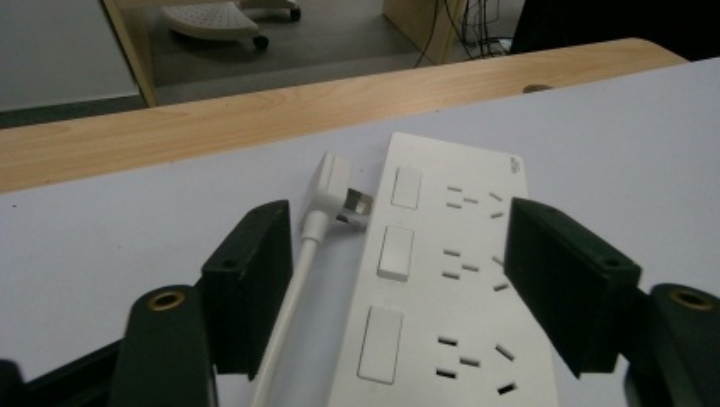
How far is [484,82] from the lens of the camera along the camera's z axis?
37.8 cm

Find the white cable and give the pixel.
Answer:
(289,297)

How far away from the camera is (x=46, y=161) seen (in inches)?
10.15

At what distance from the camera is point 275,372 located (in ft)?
0.477

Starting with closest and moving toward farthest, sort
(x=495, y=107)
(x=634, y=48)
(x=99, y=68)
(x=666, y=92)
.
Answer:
(x=495, y=107) → (x=666, y=92) → (x=634, y=48) → (x=99, y=68)

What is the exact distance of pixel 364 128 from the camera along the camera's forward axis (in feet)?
0.909

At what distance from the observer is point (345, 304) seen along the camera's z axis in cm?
18.3

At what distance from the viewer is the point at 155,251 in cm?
19.4

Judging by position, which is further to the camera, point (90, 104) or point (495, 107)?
point (90, 104)

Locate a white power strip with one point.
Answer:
(450, 280)

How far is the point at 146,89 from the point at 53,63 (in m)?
0.244

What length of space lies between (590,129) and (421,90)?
0.490 feet

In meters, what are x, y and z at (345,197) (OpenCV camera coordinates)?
(-0.008, -0.003, 0.188)

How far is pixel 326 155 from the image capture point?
202 mm

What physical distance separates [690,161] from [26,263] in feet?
1.436

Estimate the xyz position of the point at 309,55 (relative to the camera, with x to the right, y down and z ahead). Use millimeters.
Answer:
(-223, -657, 1622)

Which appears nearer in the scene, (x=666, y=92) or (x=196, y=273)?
(x=196, y=273)

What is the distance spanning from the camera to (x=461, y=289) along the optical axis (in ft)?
0.542

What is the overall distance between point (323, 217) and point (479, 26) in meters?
1.739
